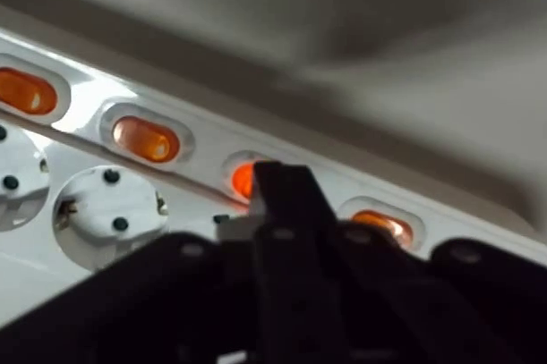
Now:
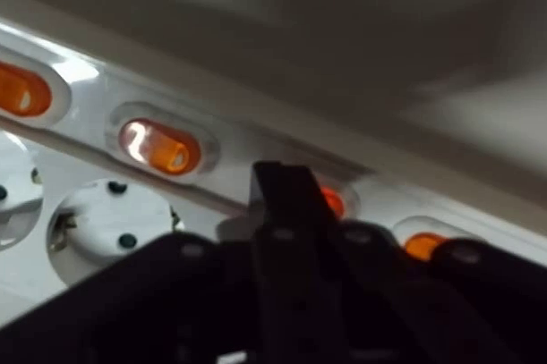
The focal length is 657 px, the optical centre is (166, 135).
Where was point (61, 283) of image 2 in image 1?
[64, 260]
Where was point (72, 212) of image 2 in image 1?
[73, 199]
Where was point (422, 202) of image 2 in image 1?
[363, 185]
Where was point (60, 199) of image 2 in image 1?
[63, 185]
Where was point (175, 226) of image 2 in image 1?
[161, 212]
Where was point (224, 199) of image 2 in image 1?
[199, 184]
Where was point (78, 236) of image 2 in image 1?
[78, 219]
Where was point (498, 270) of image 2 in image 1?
on the gripper
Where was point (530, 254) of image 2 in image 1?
[455, 228]
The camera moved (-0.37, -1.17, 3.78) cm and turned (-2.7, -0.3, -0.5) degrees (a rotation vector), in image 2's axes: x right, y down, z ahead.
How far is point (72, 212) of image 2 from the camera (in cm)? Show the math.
Same point in image 1: (73, 199)
Lens distortion: small
Without the rotation = (73, 199) rotated by (2.7, 0.3, 0.5) degrees = (76, 167)
Disparity in y = 167 - 212 = -45 px
Pixels from centre = 167 - 135 = 32 px
Depth = (focal length * move down - pixels from centre * move ahead) / disparity = (657 * (-1.17) - 32 * 3.78) / (-45) = (-768.69 - 120.96) / (-45) = -889.65 / (-45) = 19.8 cm
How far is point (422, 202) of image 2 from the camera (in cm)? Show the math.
Same point in image 1: (363, 185)
Lens distortion: small
Without the rotation = (363, 185) rotated by (2.7, 0.3, 0.5) degrees = (366, 156)
Disparity in x = 366 - 422 = -56 px
Pixels from centre = 366 - 166 = 200 px
Depth = (focal length * move right - pixels from centre * move ahead) / disparity = (657 * (-0.37) - 200 * 3.78) / (-56) = (-243.09 - 756) / (-56) = -999.09 / (-56) = 17.8 cm
